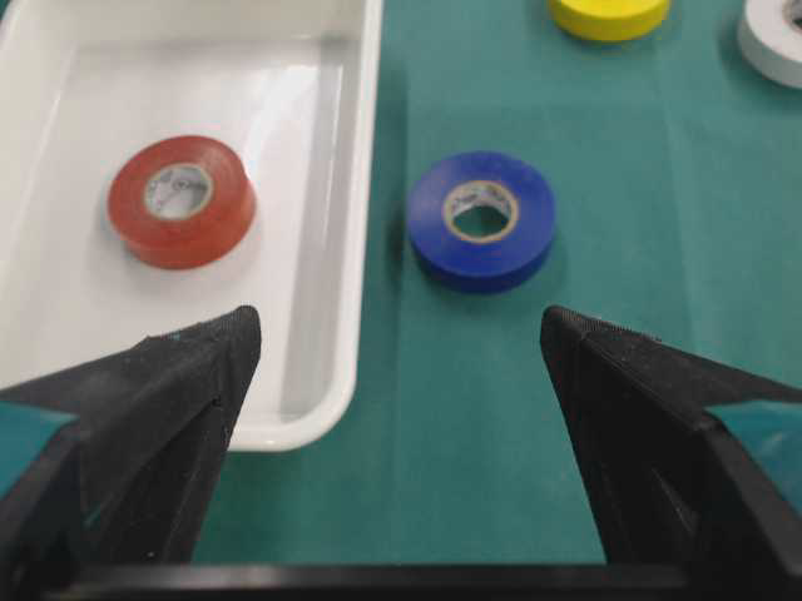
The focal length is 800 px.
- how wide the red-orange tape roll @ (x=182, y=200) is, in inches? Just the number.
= 2.8
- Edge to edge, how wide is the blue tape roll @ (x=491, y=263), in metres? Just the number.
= 0.072
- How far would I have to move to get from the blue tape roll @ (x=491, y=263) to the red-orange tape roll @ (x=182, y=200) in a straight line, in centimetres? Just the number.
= 17.2
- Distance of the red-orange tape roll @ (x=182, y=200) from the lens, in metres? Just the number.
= 0.432
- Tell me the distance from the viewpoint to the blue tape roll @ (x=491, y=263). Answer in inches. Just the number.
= 15.1
